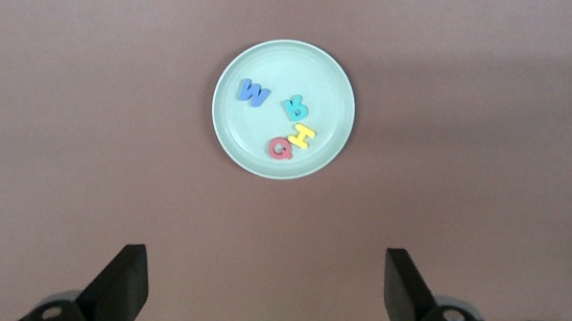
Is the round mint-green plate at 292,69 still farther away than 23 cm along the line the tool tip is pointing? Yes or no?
Yes.
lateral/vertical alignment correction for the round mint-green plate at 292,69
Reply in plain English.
Relative to where the gripper currently aims, the round mint-green plate at 292,69 lies 1.0 cm to the right and 9.2 cm up.
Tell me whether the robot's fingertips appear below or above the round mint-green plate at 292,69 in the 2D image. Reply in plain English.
In the 2D image, the robot's fingertips are below the round mint-green plate at 292,69.
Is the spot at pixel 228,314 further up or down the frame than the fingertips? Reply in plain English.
In the frame, the spot at pixel 228,314 appears further down.
